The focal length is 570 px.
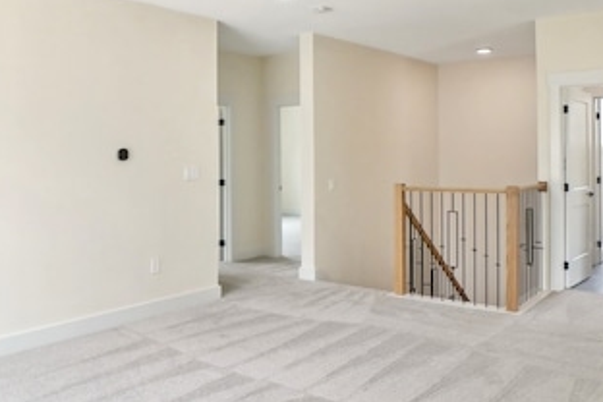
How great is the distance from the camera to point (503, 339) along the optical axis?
175 inches

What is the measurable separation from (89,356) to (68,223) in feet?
3.41

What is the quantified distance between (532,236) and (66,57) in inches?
197

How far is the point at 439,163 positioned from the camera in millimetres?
8821

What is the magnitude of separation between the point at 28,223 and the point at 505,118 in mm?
6482

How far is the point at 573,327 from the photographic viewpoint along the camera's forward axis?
478cm

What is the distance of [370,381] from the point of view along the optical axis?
11.8 ft

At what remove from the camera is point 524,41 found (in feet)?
22.3

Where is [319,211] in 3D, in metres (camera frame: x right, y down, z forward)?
(0.18, 0.09, 6.36)

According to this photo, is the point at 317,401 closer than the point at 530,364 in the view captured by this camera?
Yes

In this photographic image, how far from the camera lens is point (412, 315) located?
5.01 m

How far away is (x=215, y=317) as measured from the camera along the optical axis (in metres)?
4.93

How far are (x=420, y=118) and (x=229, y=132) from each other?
2.84m

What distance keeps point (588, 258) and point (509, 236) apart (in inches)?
90.1

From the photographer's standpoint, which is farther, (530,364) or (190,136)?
(190,136)

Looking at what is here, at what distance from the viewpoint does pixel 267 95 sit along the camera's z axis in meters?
7.87

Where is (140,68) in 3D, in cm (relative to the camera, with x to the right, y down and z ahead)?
(-141, -116, 478)

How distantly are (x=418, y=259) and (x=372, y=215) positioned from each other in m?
0.98

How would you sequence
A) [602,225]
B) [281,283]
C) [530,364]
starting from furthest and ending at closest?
1. [602,225]
2. [281,283]
3. [530,364]

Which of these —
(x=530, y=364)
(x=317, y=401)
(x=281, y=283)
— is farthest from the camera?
(x=281, y=283)

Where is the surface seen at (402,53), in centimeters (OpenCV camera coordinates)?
(134, -200, 760)

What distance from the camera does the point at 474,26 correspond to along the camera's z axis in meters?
5.95

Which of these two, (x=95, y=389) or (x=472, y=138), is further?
(x=472, y=138)
